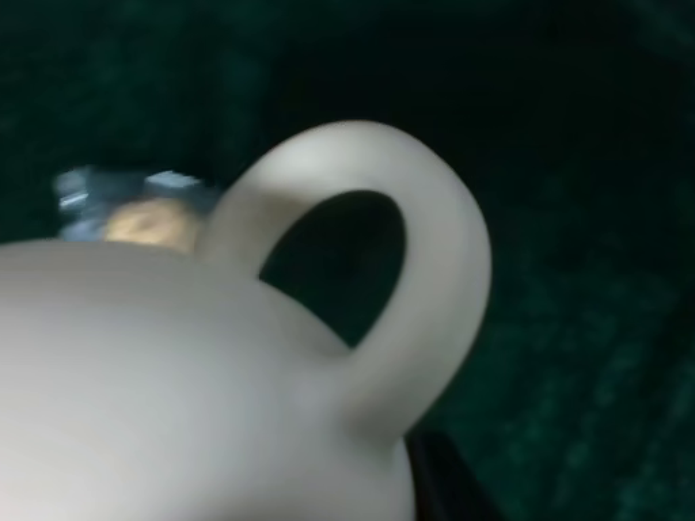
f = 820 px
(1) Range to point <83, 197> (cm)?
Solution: Point <83, 197> has a depth from the camera of 24.6 centimetres.
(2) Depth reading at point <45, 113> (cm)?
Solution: The depth at point <45, 113> is 24.4 centimetres.
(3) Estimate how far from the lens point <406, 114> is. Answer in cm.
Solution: Relative to the camera, point <406, 114> sits at a depth of 25.9 centimetres.
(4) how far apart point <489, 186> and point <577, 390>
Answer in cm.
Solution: As the crow flies, point <489, 186> to point <577, 390> is 7.3 centimetres.
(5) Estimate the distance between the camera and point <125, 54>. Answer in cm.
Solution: The camera is separated from point <125, 54> by 24.6 centimetres.
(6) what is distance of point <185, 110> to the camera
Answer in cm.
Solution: Seen from the camera, point <185, 110> lies at a depth of 24.9 centimetres.
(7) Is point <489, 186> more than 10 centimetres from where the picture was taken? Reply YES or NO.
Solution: YES.
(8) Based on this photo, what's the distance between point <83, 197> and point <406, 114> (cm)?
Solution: The real-world distance between point <83, 197> and point <406, 114> is approximately 10.1 centimetres.
